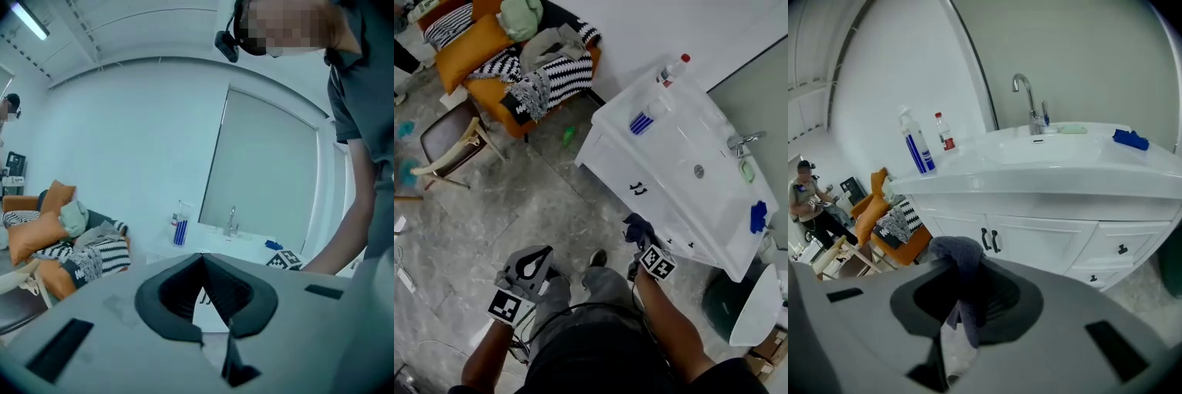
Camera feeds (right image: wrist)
Guess how far the sink cabinet at (1048, 232) is from the lens. 29.8 cm.
The dark cloth at (956, 248) is how far from the camera? 9.1 cm.
In this picture, how far from the camera is the spot at (875, 206)? 89.2 cm.
Depth of the spot at (966, 200) from the viewer? 32.5 cm.
Depth ordering question: the spot at (906, 246) in front of the spot at (910, 166) relative to the camera? Yes.
Given 200 cm, is the spot at (877, 140) nearer the camera than that? Yes.
whether the spot at (945, 104) is farther from the viewer than the spot at (1045, 188) Yes.
